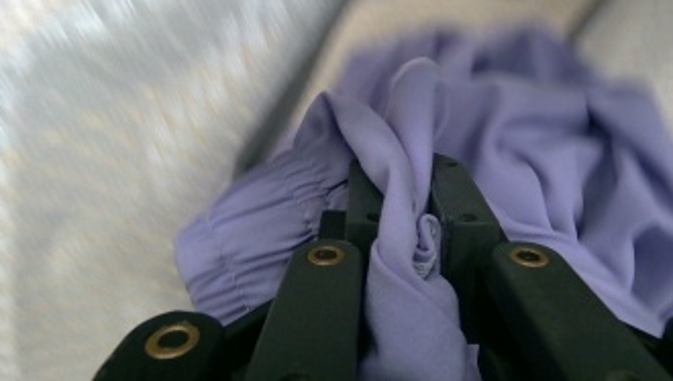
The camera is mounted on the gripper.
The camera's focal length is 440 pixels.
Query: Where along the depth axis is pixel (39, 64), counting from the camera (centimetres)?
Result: 18.7 cm
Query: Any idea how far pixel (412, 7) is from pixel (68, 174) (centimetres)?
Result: 16.0 cm
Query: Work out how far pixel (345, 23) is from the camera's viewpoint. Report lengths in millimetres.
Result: 201 mm
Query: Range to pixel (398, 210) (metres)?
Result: 0.086 m
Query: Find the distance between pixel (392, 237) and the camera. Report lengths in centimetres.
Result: 8.3 cm
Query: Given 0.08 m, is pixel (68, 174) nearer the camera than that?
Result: no
